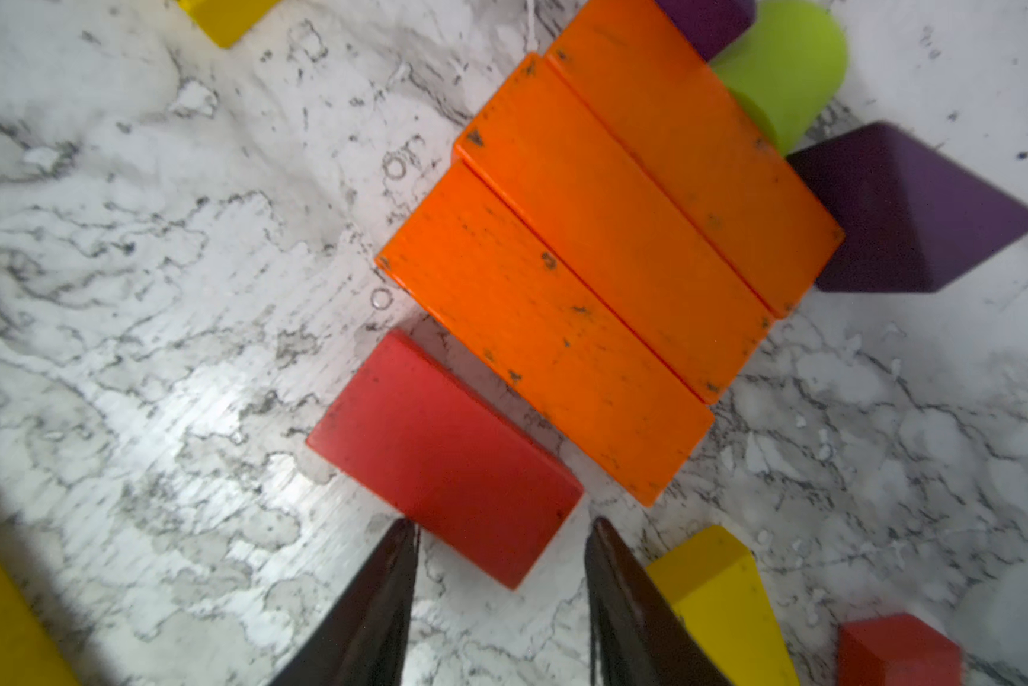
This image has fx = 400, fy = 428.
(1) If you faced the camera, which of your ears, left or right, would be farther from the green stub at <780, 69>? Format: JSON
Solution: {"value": "right"}
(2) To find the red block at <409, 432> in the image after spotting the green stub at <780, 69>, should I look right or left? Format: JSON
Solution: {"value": "left"}
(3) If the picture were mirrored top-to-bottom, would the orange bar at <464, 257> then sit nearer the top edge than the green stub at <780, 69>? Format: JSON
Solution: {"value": "yes"}
